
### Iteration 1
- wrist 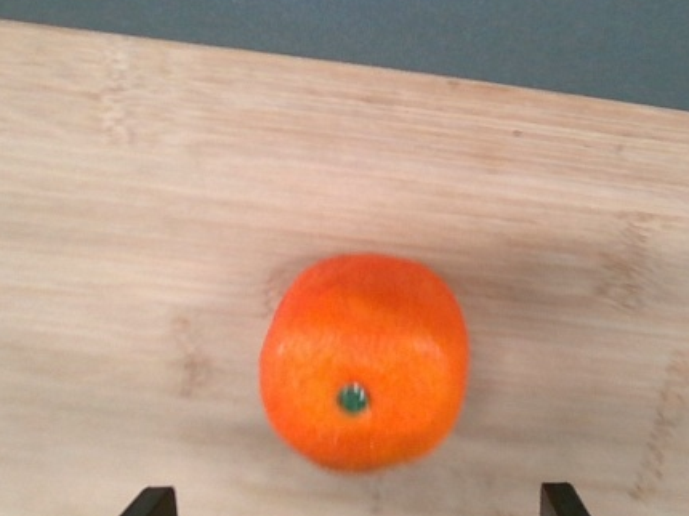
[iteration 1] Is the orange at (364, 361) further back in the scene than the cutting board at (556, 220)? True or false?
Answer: False

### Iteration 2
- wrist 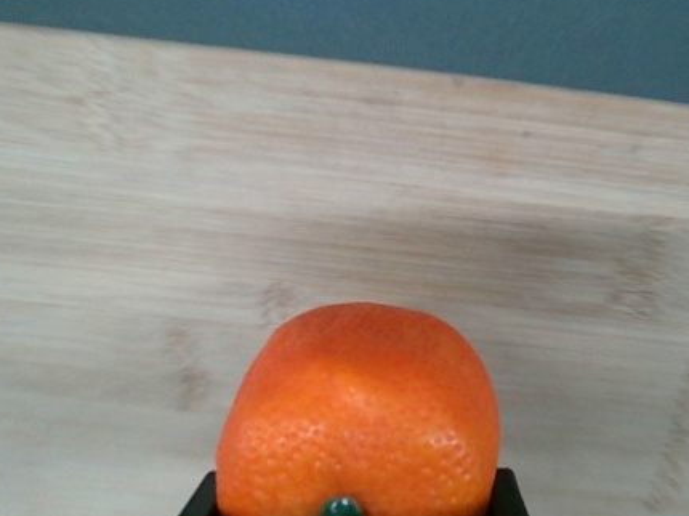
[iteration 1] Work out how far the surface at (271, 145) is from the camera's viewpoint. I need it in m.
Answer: 0.22

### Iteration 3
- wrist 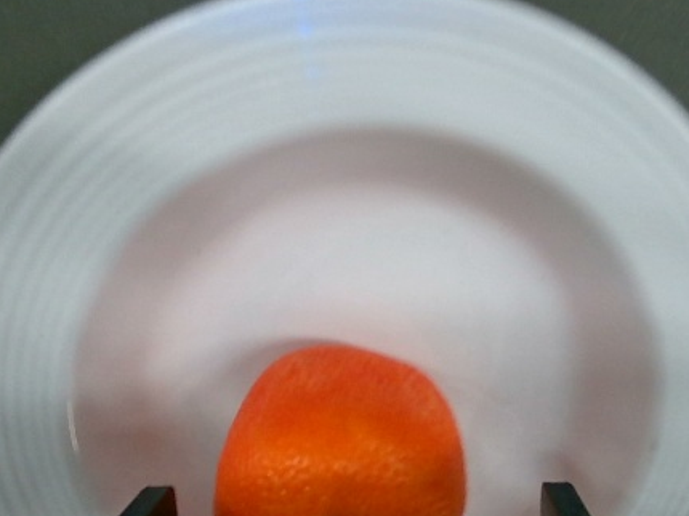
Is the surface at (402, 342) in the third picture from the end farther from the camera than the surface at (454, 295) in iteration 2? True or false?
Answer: False
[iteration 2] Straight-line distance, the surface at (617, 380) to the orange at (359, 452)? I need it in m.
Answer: 0.13
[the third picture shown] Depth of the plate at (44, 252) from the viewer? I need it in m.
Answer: 0.16
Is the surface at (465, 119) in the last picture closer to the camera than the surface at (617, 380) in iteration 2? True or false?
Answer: True
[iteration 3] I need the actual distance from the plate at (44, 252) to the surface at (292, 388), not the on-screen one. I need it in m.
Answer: 0.07
